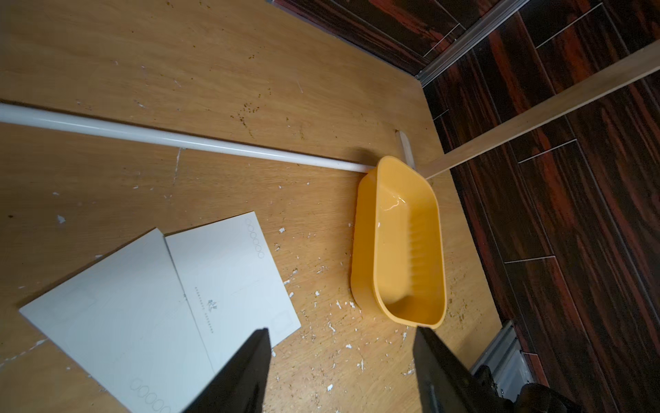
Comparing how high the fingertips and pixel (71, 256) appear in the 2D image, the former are lower.
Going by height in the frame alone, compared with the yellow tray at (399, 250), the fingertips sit lower.
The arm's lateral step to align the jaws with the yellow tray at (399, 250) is 0.114 metres to the right.
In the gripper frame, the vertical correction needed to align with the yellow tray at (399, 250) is 0.169 metres down.
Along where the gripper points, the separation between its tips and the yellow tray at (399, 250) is 0.286 metres.
